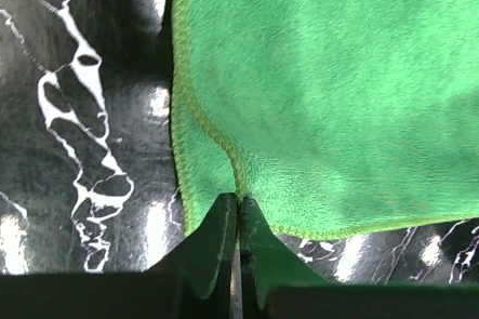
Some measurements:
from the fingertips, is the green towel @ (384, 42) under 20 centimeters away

Yes.

